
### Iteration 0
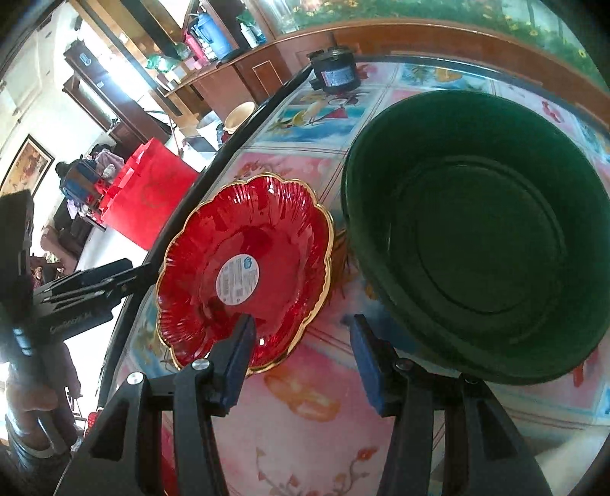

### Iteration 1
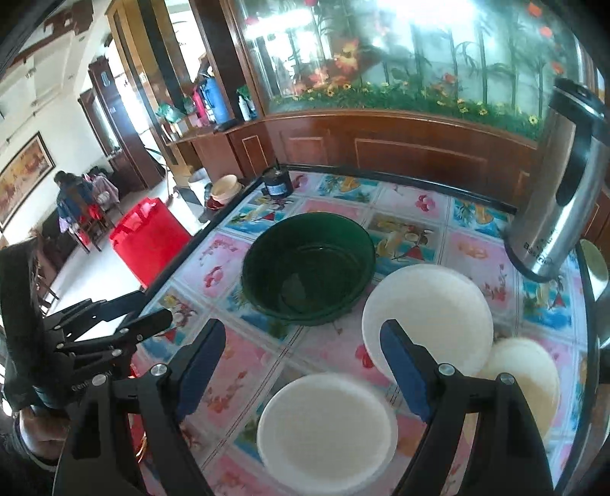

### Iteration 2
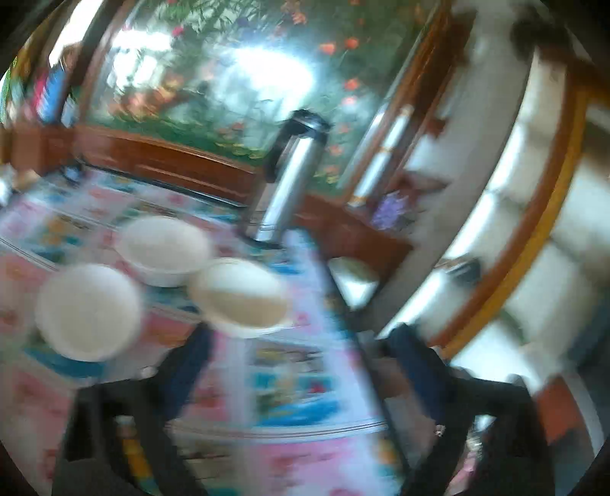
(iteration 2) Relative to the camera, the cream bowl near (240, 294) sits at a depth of 35 centimeters.
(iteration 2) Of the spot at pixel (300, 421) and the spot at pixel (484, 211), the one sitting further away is the spot at pixel (484, 211).

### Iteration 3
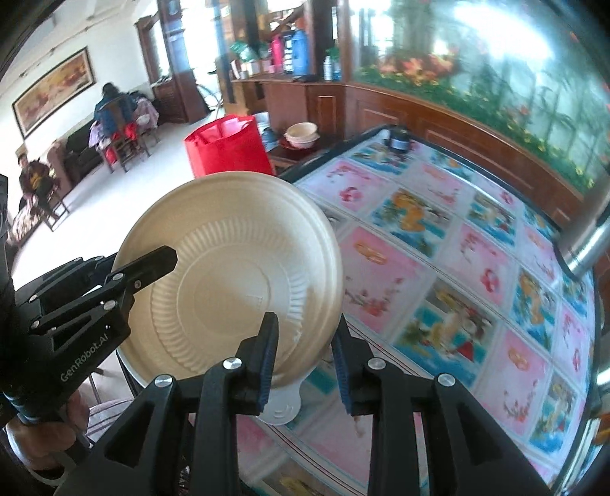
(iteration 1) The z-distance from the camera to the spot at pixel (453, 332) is 22 centimeters.
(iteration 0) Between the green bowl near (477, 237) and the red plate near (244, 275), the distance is 18 centimeters.
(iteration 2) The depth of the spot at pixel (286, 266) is 49 centimeters.
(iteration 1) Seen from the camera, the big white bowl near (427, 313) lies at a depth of 25 centimeters.
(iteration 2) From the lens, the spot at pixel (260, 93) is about 101 centimeters away.
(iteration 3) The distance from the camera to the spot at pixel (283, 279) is 15 centimeters.
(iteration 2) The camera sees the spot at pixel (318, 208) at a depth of 138 centimeters.
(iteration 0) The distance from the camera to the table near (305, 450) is 12 centimeters.
